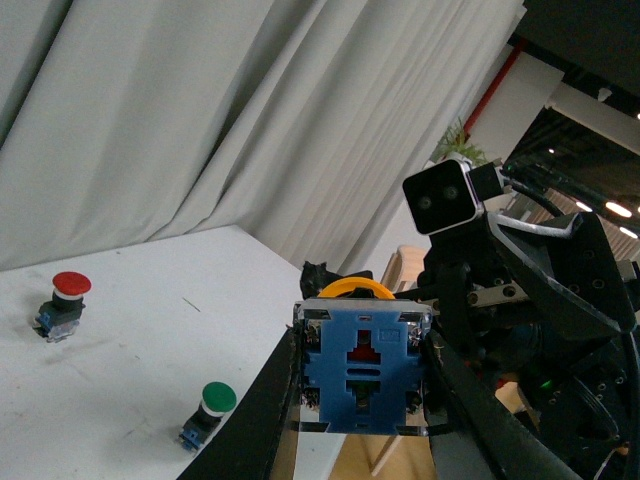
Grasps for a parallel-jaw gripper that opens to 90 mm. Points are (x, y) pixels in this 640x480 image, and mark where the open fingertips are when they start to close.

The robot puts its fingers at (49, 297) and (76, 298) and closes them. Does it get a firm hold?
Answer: No

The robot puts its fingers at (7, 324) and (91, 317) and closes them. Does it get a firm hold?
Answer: No

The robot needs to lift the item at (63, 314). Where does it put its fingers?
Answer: [[36, 301], [90, 301]]

